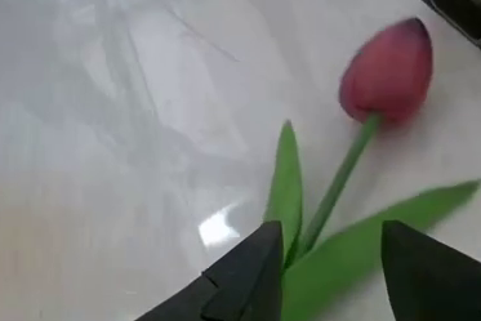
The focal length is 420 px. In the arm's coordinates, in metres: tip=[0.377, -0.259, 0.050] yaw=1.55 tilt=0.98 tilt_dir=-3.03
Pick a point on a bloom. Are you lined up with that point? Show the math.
Bloom: at (387, 67)
Going straight down, the gripper lands at: (350, 302)
Error right in the image ≈ 0.024 m
Error up in the image ≈ 0.082 m
Image right, in the arm's axes = (cos(yaw), sin(yaw)) = (cos(1.55), sin(1.55)) = (0.021, 1.000)
Image up, in the arm's axes = (-sin(yaw), cos(yaw)) = (-1.000, 0.021)
Move = error right × image right + error up × image up = 0.024 × (0.021, 1.000) + 0.082 × (-1.000, 0.021) = (-0.081, 0.026) m
Target = tip + move = (0.377, -0.259) + (-0.081, 0.026) = (0.296, -0.233) m
Length of the move = √((-0.081)² + 0.026²) = 0.085 m
Lined up (within 0.02 m)? 0.085 ≥ 0.02, so no
